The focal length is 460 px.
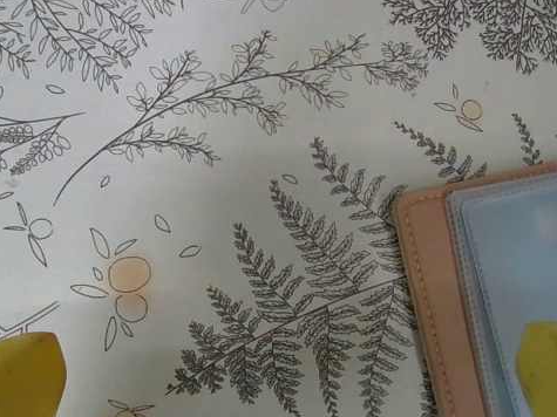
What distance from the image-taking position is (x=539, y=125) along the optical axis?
158mm

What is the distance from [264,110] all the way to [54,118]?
6.7 cm

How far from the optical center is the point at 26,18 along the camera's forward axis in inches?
5.65

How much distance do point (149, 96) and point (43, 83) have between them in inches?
1.31

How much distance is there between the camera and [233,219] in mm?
146

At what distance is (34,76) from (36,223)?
0.05m

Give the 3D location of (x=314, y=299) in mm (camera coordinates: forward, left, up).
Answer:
(147, -12, -29)

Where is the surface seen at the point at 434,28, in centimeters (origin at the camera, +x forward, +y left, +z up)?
(15.7, -5.5, 6.3)

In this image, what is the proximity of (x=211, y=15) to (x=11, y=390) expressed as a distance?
12.1cm

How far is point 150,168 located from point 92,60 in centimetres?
4.0

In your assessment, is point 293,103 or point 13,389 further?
point 293,103

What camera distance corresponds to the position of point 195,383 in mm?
142

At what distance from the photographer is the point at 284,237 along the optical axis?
147 mm

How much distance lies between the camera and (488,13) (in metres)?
0.16

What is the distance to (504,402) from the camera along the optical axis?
150mm

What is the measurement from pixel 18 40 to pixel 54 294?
0.268ft

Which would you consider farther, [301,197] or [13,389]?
[301,197]

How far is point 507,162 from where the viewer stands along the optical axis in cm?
15.6

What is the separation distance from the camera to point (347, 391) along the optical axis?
14.6cm

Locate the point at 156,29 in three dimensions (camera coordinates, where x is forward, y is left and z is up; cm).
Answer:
(14.7, 4.0, 5.9)

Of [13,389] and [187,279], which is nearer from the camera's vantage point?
[13,389]
